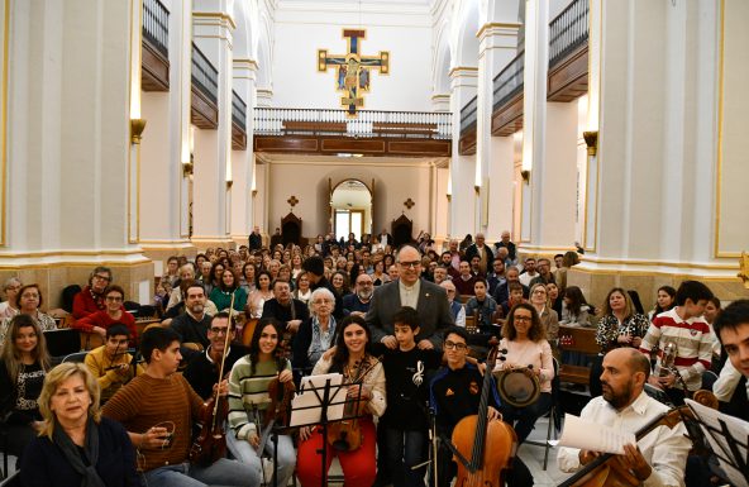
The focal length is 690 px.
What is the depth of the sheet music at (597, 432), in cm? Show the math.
Opposite edges: (562, 426), (635, 443)
Actual size ~ 33.8 cm
Apparent size = sqrt((635 - 562)**2 + (443 - 426)**2) = 75 px
Depth = focal length * actual size / apparent size = 690 * 33.8 / 75 = 311.0 cm
